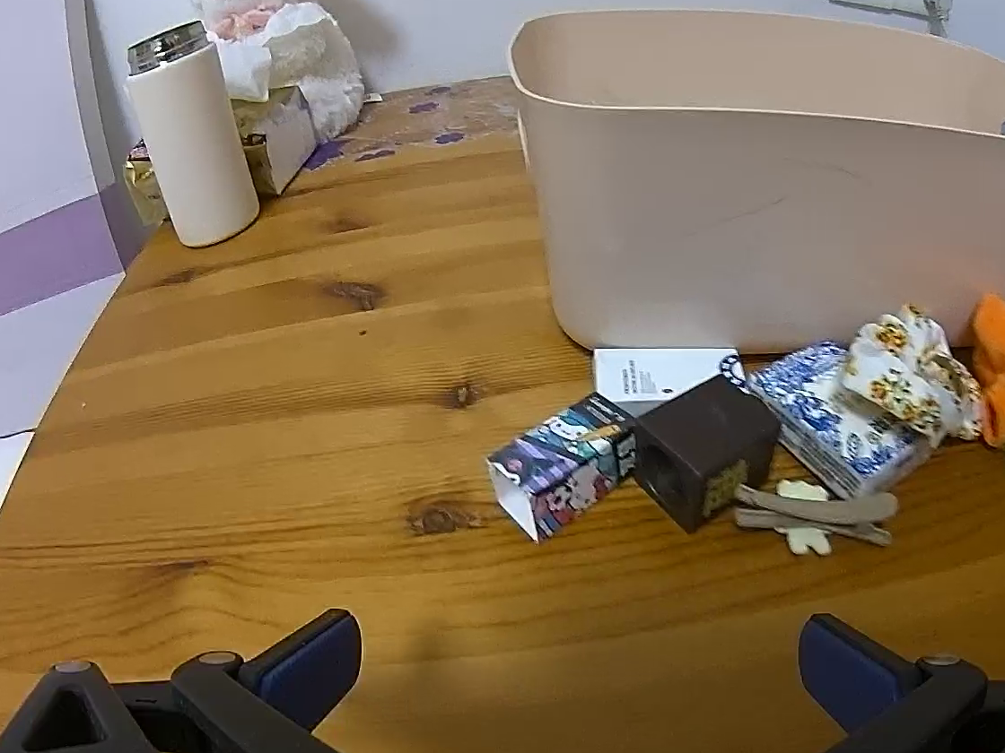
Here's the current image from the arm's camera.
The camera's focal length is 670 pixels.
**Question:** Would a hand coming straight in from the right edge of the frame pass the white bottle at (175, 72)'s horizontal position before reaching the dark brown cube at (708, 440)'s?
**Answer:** no

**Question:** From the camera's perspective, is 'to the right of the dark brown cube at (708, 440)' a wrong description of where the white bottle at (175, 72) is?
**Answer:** yes

